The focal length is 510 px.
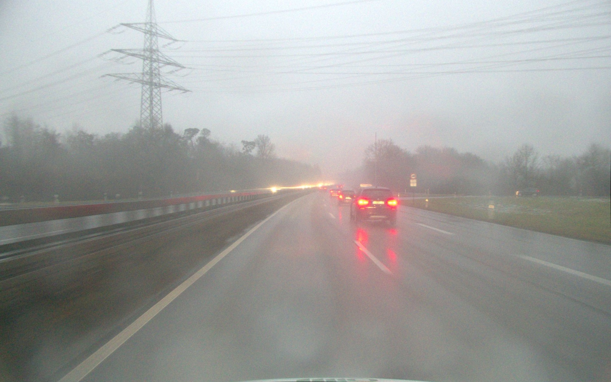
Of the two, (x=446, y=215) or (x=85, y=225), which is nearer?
(x=85, y=225)

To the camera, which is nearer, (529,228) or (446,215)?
(529,228)

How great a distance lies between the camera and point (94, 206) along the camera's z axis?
8130 millimetres

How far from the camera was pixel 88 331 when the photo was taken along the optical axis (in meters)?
5.48

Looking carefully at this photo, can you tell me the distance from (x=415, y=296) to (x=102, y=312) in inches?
166

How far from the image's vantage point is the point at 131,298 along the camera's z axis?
713cm

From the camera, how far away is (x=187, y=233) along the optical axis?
16.1 meters

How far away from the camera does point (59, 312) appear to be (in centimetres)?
593

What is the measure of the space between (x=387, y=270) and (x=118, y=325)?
18.4 ft

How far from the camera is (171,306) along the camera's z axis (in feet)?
21.9

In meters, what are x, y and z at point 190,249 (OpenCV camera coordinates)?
(-2.95, 1.43, 12.60)

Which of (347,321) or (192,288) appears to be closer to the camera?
(347,321)

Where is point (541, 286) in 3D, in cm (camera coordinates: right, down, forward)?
(376, 153, 838)

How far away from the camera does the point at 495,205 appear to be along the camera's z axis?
28.3 m

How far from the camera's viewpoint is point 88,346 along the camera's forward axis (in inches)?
203

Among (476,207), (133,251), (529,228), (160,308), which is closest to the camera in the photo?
(160,308)

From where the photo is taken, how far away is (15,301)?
6.95 metres

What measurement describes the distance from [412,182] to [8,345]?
162 feet

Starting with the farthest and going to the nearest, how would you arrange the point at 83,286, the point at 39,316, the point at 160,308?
1. the point at 83,286
2. the point at 160,308
3. the point at 39,316

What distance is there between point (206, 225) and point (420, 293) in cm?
1284

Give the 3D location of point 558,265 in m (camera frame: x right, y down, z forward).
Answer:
(5.33, 1.60, 11.06)

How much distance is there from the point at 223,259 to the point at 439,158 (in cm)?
4359

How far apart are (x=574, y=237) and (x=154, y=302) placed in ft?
52.6
